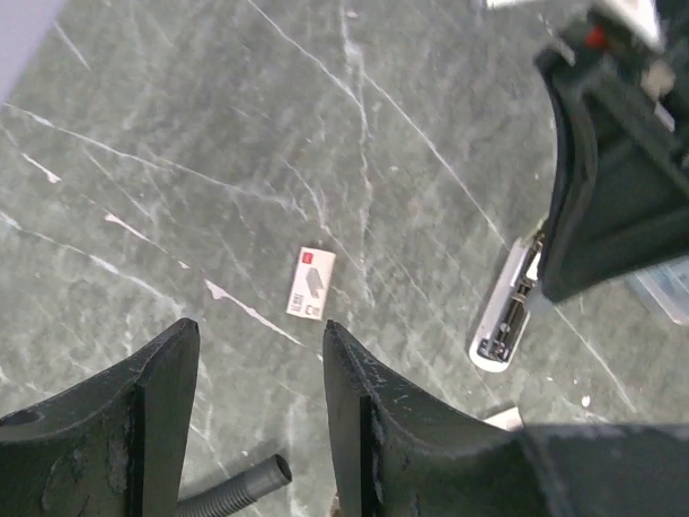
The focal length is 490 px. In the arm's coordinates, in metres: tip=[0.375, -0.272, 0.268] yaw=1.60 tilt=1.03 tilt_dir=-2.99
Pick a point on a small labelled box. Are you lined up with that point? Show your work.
Small labelled box: pixel (315, 260)
Where the gripper would land, going straight down: (332, 333)
Offset right in the picture ≈ -0.012 m
Offset up in the picture ≈ 0.056 m
Picture right, in the arm's axes = (cos(yaw), sin(yaw)) = (cos(1.60), sin(1.60)) = (-0.029, 1.000)
Picture up, in the arm's axes = (-sin(yaw), cos(yaw)) = (-1.000, -0.029)
Move = offset right · picture right + offset up · picture up = -0.012 · (-0.029, 1.000) + 0.056 · (-1.000, -0.029) = (-0.056, -0.014) m
Target = tip + move = (0.375, -0.272) + (-0.056, -0.014) = (0.319, -0.286) m
Length of the move = √((-0.056)² + (-0.014)²) = 0.058 m
Lined up (within 0.02 m)? 0.058 ≥ 0.02, so no
